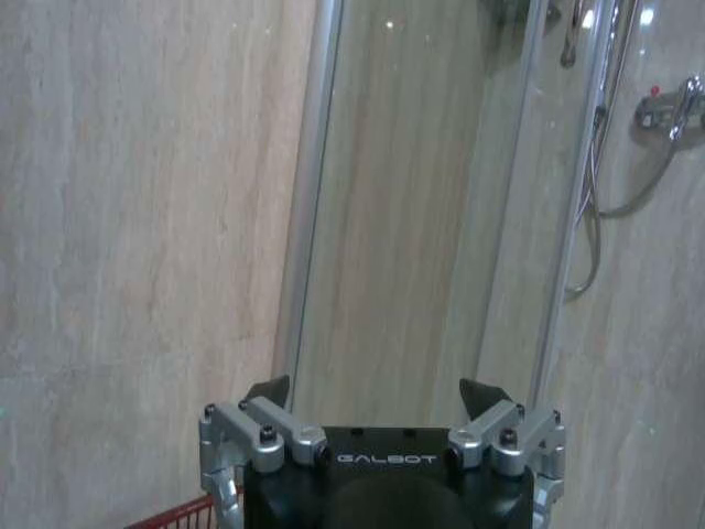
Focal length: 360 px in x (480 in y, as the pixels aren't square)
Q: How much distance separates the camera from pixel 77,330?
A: 44.8 cm.
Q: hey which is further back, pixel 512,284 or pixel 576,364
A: Pixel 576,364.
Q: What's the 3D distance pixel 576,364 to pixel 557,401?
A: 11.0 cm.
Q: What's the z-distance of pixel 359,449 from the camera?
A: 15.2 cm.
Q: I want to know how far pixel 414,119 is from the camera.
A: 88.6 cm.
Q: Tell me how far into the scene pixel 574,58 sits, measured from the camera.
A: 46.2 cm.
